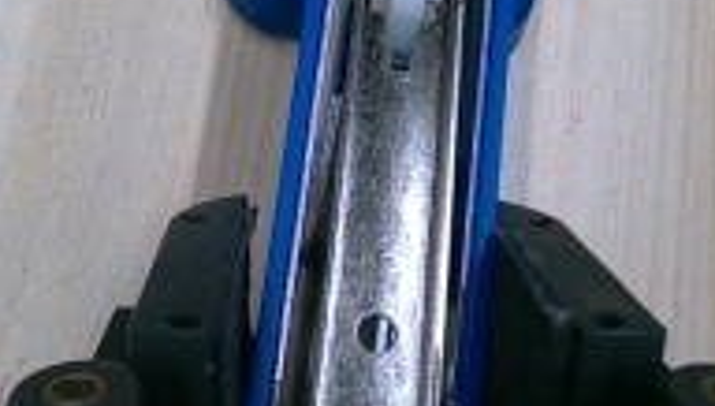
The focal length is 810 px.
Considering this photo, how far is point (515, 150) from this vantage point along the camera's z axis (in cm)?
13.4

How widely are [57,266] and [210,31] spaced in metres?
0.044

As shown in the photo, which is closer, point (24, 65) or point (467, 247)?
point (467, 247)

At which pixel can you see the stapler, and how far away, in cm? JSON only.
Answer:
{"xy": [381, 284], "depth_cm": 8.4}

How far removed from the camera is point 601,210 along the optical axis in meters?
0.133

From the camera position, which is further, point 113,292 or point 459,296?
point 113,292

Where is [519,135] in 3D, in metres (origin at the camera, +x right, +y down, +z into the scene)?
(0.026, -0.011, 0.134)

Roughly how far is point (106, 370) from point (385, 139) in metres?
0.038

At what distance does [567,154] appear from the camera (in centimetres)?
13.5

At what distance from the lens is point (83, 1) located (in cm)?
12.8

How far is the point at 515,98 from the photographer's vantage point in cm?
13.6

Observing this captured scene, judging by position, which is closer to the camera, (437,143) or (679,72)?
(437,143)

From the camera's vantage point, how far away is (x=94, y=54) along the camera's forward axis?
12.6 centimetres

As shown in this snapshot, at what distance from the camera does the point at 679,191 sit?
137 mm

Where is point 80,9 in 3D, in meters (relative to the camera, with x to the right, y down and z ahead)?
(-0.044, -0.030, 0.128)

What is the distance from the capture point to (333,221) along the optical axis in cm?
8.5

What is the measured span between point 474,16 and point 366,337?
0.037 meters

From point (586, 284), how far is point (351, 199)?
0.98 inches
